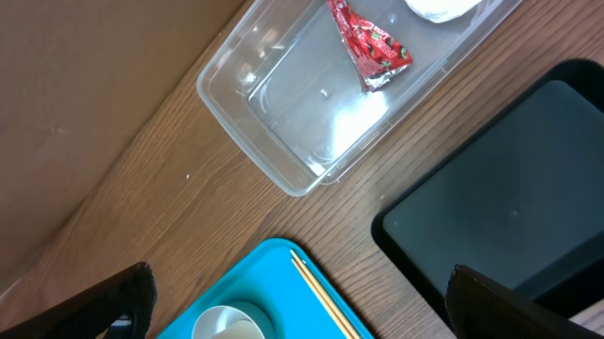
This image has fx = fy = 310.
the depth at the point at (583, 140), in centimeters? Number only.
31.5
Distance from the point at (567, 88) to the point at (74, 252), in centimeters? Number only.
79.9
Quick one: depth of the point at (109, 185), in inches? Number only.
21.5
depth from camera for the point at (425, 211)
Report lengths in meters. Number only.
0.369
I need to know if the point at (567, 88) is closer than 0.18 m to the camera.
No.
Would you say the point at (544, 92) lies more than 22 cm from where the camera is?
Yes.
